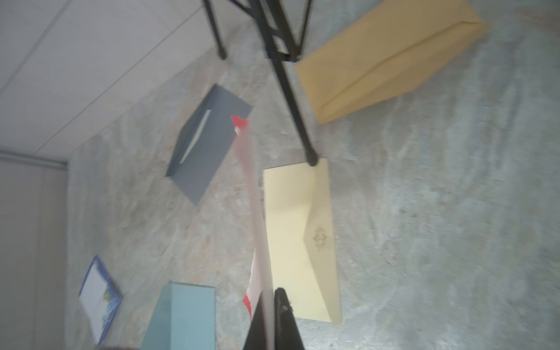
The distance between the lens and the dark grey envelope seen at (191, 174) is 43 cm.
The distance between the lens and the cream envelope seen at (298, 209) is 32 cm.
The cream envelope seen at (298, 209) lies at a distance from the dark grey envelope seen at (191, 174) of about 25 cm.
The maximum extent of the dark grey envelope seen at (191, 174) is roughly 22 cm.
